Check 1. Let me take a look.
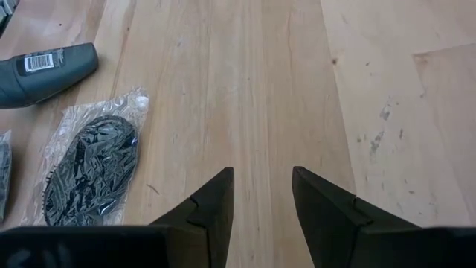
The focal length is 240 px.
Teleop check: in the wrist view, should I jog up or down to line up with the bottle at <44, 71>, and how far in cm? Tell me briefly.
Target offset 3.4 centimetres up.

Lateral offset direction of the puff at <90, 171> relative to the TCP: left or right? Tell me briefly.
From what I can see, left.

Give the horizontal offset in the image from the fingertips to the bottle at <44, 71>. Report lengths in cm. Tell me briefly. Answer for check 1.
That's 19.0 centimetres to the left.

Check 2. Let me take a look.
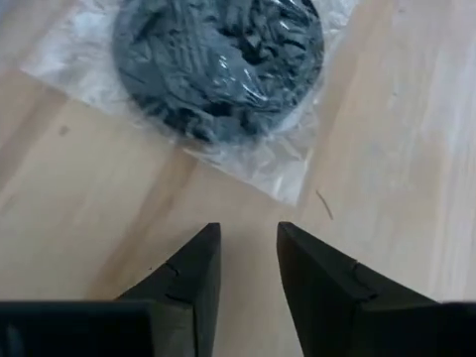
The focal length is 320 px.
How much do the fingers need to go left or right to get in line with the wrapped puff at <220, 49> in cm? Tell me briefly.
Close to 0.9 centimetres to the left.

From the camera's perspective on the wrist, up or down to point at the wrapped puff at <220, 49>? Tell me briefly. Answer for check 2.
Shift up.

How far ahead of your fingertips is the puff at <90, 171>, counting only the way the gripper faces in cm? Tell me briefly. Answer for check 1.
Around 7.4 centimetres to go.

